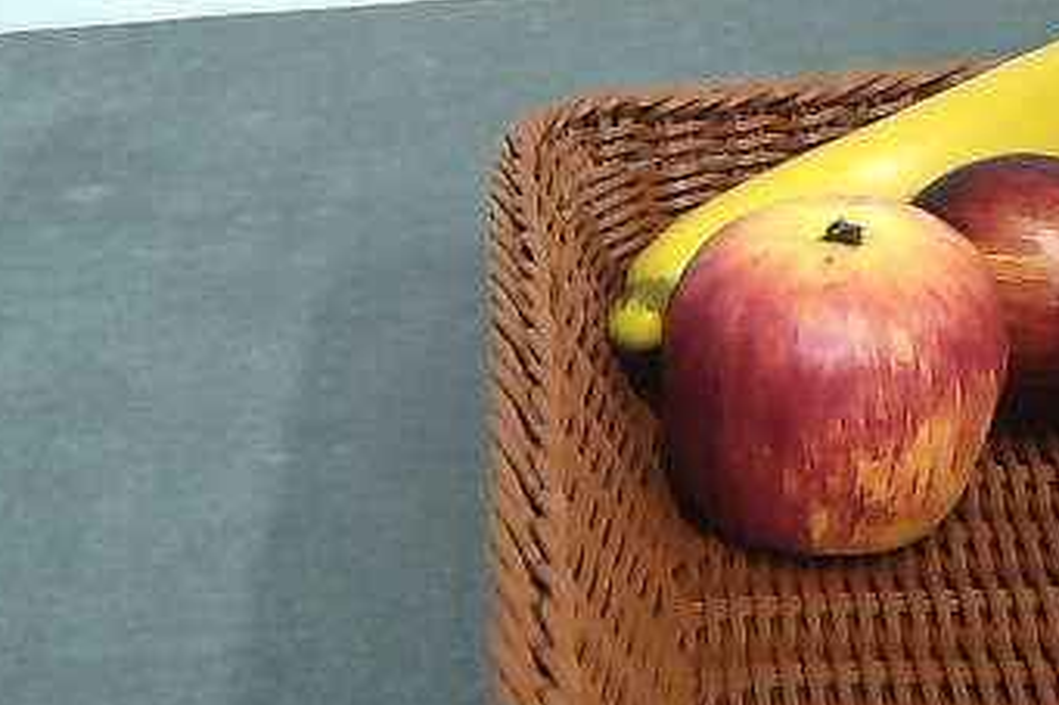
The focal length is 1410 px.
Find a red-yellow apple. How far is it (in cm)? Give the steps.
Location: (833, 324)
Edges: (832, 197), (832, 554)
Size in pixels = 554 − 197 = 357 px
Physical size ≈ 7.4 cm
Distance = focal length × physical size / size in pixels = 1410 × 7.4 / 357 = 29.2 cm
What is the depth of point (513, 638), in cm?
21.8
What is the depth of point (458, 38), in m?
0.651
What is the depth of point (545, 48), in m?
0.632
